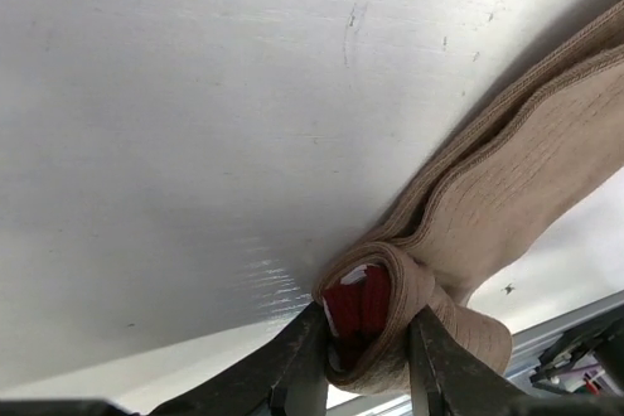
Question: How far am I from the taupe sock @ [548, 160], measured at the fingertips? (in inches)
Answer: 2.6 in.

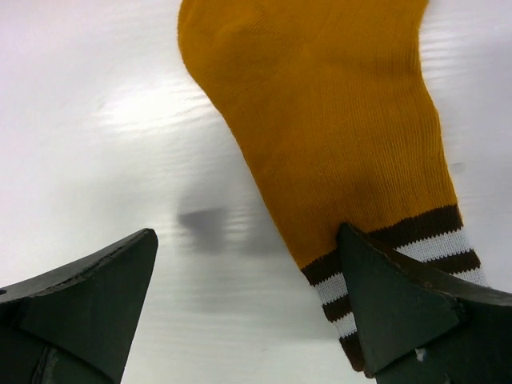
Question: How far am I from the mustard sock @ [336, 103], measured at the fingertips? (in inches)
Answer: 2.8 in.

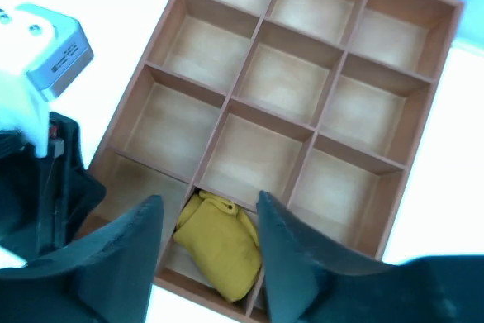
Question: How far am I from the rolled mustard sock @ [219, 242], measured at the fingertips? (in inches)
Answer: 5.2 in.

